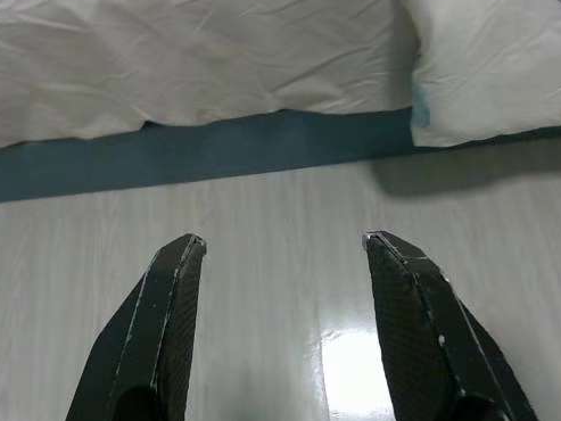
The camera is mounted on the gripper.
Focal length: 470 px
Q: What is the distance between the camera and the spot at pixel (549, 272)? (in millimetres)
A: In this image, the depth of the spot at pixel (549, 272) is roughly 769 mm.
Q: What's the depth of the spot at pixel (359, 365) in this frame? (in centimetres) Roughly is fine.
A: Measured from the camera, the spot at pixel (359, 365) is 74 cm away.
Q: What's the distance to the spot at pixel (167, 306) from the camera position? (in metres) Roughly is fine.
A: The distance between the lens and the spot at pixel (167, 306) is 0.08 m.
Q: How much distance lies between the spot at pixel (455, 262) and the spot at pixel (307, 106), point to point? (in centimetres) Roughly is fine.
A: Taking depth into account, the spot at pixel (455, 262) and the spot at pixel (307, 106) are 36 cm apart.
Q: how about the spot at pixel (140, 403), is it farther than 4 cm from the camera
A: Yes.
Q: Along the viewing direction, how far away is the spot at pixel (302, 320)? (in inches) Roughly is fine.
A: Along the camera's viewing axis, the spot at pixel (302, 320) is 30 in out.
